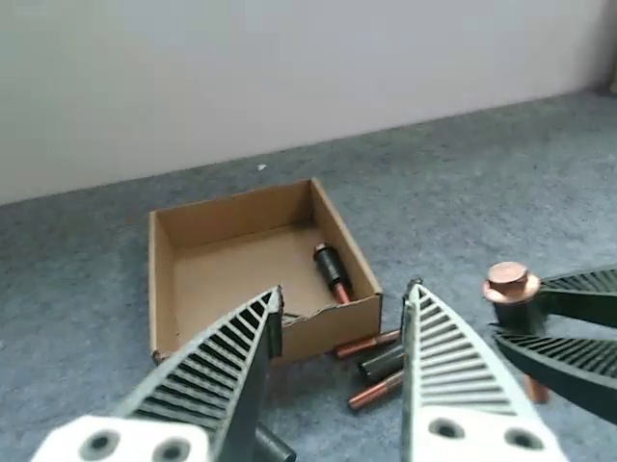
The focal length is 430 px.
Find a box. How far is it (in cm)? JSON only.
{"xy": [219, 250], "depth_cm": 40.4}
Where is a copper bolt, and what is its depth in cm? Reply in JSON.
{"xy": [345, 350], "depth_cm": 30.5}
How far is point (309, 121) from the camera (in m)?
0.526
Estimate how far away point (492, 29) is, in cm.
51.0
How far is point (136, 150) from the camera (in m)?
0.493
